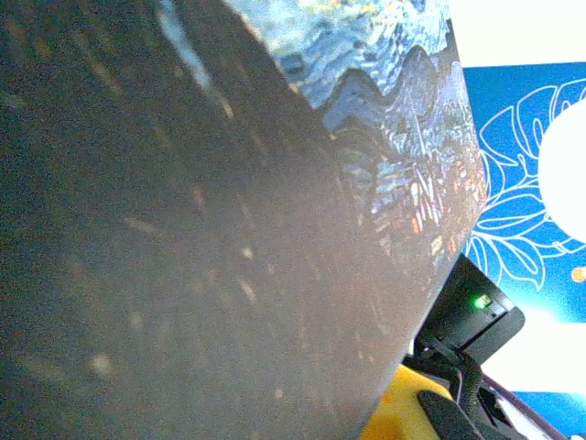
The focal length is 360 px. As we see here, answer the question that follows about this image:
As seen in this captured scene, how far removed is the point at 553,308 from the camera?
0.604 meters

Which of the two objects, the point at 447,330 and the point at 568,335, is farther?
the point at 568,335

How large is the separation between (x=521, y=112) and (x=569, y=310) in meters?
0.343

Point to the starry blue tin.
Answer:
(385, 137)

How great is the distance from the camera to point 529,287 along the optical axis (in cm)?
60.1

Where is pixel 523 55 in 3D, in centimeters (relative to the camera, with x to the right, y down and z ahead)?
(35.1, -25.0, 54.4)

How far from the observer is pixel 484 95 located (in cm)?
55.7

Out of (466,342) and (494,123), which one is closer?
(466,342)

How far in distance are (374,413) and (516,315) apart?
22.6 centimetres

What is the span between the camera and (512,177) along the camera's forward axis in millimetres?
574

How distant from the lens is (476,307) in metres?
0.234

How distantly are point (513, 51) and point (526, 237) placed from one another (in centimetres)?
29.4

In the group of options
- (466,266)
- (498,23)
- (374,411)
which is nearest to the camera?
(374,411)

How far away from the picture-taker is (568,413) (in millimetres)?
634

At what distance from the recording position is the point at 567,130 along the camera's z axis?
1.828ft

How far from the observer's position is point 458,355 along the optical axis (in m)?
0.246

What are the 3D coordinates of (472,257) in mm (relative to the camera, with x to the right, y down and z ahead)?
(299, 63, 600)

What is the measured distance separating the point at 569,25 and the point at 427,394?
0.690 meters
